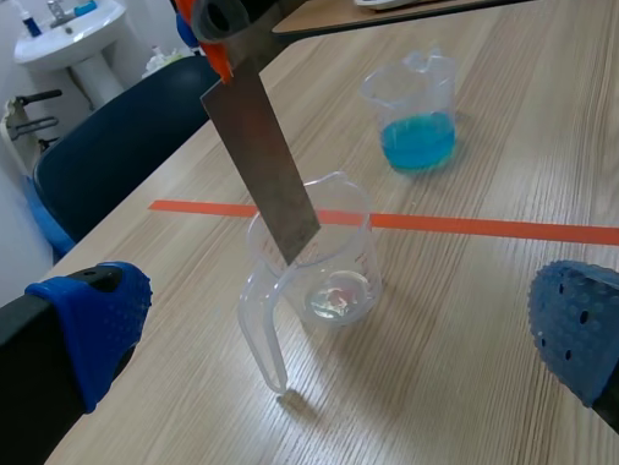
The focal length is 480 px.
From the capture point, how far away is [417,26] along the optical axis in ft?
2.724

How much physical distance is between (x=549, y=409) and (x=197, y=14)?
28.8 cm

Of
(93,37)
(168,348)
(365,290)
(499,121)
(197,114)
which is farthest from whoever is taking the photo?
(93,37)

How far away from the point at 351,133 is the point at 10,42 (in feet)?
7.996

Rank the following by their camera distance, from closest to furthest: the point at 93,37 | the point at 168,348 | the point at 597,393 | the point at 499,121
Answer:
the point at 597,393 < the point at 168,348 < the point at 499,121 < the point at 93,37

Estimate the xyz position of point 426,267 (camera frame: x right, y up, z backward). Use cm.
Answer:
(9.6, -2.9, -39.7)

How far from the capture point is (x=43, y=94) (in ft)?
7.867

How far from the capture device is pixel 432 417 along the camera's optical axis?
0.296 meters

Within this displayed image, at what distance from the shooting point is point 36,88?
245.2 centimetres

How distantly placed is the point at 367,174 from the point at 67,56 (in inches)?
88.01

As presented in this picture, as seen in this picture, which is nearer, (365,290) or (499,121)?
(365,290)

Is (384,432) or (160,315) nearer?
(384,432)

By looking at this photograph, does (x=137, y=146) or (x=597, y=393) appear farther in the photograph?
(x=137, y=146)

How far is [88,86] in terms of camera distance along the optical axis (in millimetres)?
2477

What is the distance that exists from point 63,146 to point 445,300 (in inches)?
23.99

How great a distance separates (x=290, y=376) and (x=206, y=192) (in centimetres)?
32.8

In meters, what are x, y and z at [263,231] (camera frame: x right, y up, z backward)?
(-0.035, 0.000, -0.373)

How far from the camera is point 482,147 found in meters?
0.503

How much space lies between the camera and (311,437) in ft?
1.017

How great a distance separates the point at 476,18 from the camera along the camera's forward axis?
77.6 cm

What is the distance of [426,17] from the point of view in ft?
2.864

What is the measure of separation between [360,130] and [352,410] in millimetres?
389

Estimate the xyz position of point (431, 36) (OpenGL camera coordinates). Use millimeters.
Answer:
(192, 310, -780)
